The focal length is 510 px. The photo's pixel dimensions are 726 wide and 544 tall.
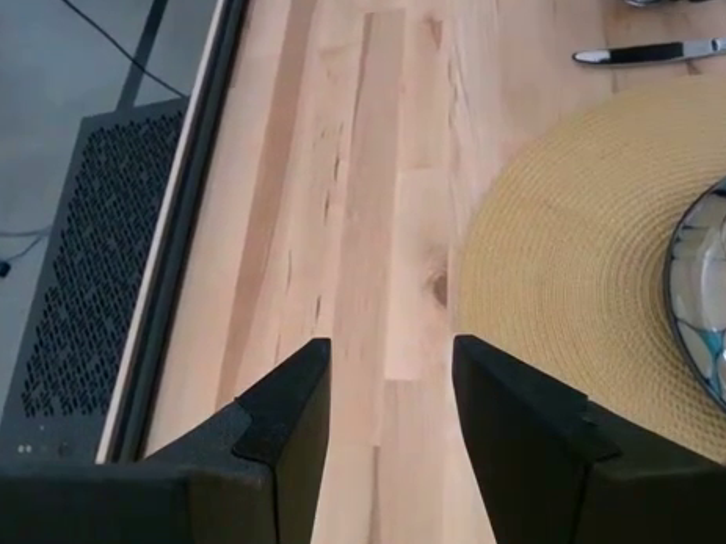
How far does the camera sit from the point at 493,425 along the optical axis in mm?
85

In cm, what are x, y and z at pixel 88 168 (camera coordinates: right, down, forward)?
(-46.3, -17.4, 83.9)

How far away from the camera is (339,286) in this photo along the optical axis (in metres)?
0.406

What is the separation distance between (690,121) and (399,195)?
231mm

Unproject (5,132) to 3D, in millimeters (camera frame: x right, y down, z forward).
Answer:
(-1373, -535, 1893)

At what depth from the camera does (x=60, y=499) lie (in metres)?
0.034

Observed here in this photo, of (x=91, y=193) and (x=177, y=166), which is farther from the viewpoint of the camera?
(x=91, y=193)

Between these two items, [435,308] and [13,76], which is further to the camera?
[13,76]

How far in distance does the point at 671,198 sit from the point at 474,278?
6.05 inches

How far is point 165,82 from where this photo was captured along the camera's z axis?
1802 mm

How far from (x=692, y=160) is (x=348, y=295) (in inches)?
10.87

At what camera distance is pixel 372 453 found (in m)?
0.349

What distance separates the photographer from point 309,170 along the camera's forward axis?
0.460 meters

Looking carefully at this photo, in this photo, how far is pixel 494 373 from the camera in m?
0.086

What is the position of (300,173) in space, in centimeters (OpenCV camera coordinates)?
(-5.7, -9.0, 46.1)

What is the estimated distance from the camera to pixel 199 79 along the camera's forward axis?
0.527 m

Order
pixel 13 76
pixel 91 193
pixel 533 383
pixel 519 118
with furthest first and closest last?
pixel 13 76
pixel 91 193
pixel 519 118
pixel 533 383

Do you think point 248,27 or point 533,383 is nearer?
point 533,383

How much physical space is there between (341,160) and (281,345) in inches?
6.86

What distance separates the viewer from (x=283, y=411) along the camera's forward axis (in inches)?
2.76

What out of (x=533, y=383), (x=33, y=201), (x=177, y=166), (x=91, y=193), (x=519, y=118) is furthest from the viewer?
(x=33, y=201)

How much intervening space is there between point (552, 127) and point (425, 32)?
16.8cm

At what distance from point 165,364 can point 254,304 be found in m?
0.088
